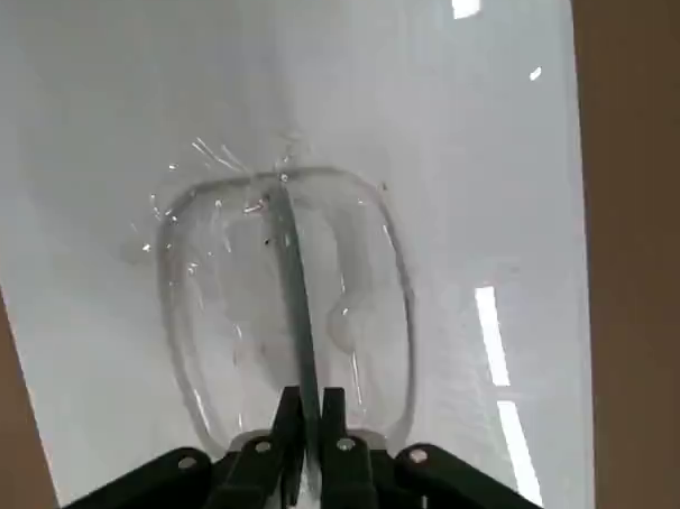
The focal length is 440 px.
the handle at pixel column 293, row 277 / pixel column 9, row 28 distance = 5.9 inches.
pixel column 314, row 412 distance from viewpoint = 5.8 inches.
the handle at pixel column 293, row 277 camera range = 7.2 inches.
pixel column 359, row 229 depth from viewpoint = 7.0 inches.
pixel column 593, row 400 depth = 7.3 inches.
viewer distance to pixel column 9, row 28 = 6.7 inches.
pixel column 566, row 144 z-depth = 6.5 inches.
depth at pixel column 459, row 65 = 6.3 inches.
